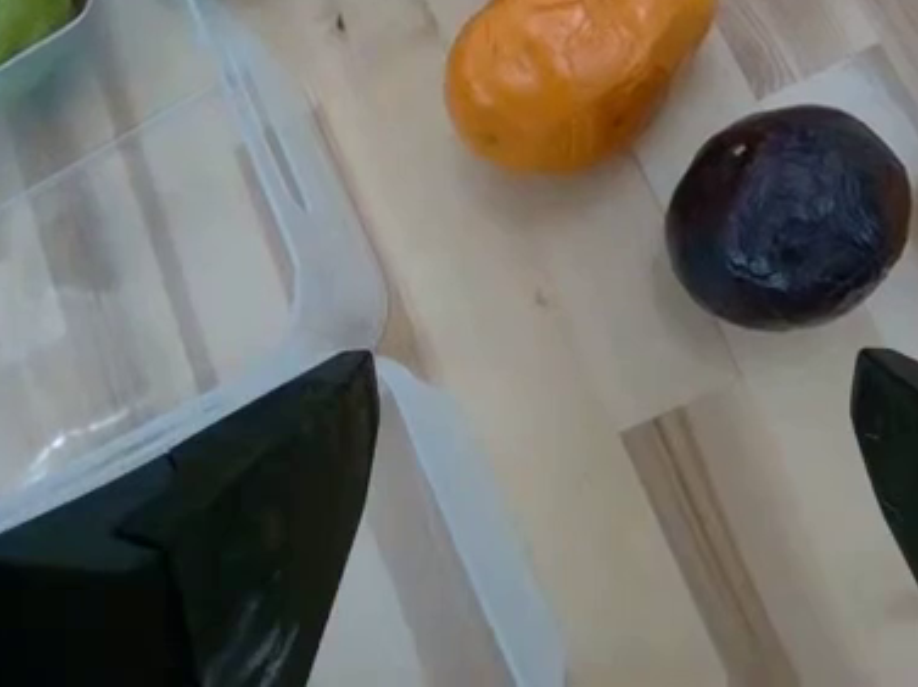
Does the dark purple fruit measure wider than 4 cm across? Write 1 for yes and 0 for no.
1
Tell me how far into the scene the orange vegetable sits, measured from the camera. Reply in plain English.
The z-distance from the camera to the orange vegetable is 22.0 cm.
